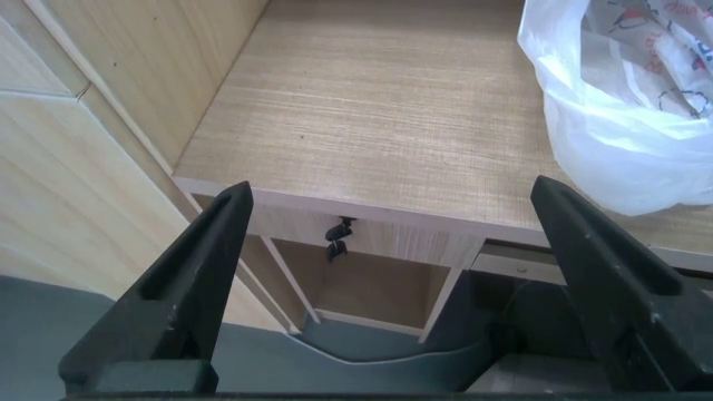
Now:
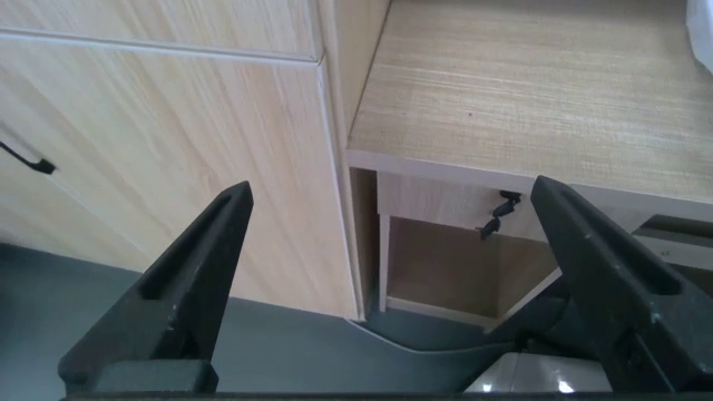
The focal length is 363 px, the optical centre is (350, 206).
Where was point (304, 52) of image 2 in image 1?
[58, 88]
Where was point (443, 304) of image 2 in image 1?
[371, 315]
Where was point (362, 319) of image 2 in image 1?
[296, 331]
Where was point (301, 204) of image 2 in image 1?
[158, 226]
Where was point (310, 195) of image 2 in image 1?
[160, 218]
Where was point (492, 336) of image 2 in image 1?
[426, 346]
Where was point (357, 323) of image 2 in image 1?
[293, 336]
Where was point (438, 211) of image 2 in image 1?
[296, 230]
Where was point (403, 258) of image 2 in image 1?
[334, 269]
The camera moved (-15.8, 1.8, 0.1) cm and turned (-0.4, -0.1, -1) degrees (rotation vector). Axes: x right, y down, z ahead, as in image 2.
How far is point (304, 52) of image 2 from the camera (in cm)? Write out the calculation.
In image 1: (58, 88)
Lens distortion: small
Corrected for the turn = (58, 88) rotated by (0.4, 0.1, 1) degrees = (60, 80)
Parallax in x = 60 - 304 = -244 px
Pixels from centre = 60 - 350 = -290 px
Depth = (focal length × move right - pixels from centre × move ahead) / parallax = (363 × (-15.8) - (-290) × 0.1) / (-244) = (-5735.4 - (-29)) / (-244) = -5706.4 / (-244) = 23.4 cm
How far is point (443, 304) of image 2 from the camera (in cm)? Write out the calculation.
In image 1: (371, 315)
Lens distortion: small
Corrected for the turn = (371, 315) rotated by (0.4, 0.1, 1) degrees = (370, 313)
Parallax in x = 370 - 443 = -73 px
Pixels from centre = 370 - 350 = 20 px
Depth = (focal length × move right - pixels from centre × move ahead) / parallax = (363 × (-15.8) - 20 × 0.1) / (-73) = (-5735.4 - 2) / (-73) = -5737.4 / (-73) = 78.6 cm
